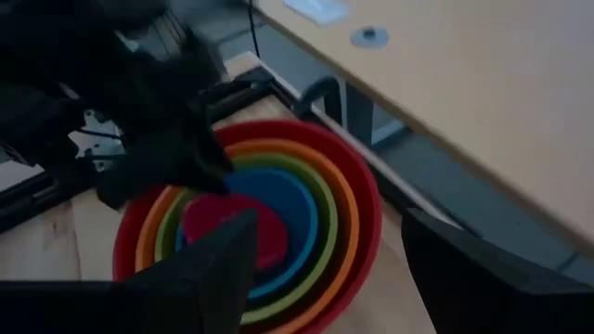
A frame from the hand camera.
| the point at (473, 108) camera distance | 43.6 cm. |
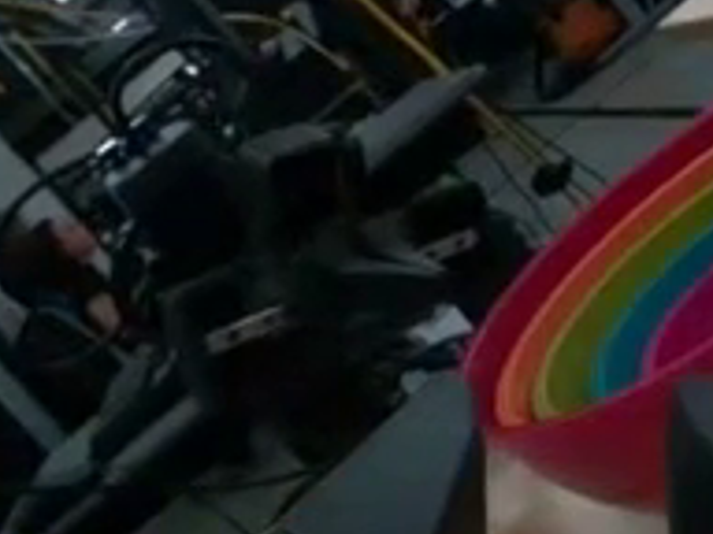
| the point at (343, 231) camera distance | 63.6 cm. |
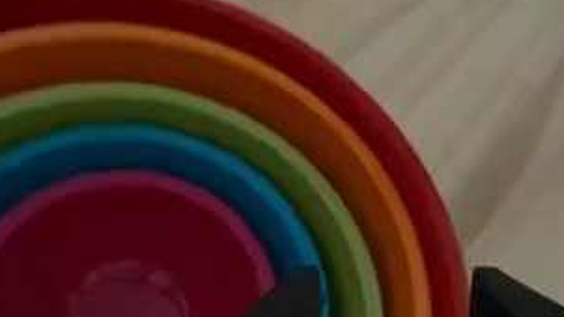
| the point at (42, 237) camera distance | 25.3 cm. |
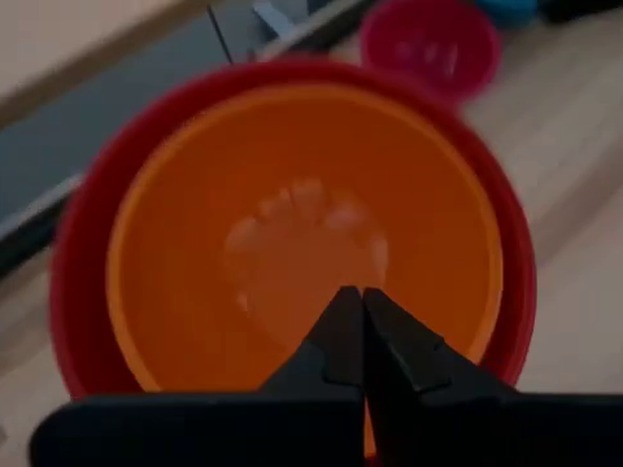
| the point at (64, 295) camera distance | 22.6 cm. |
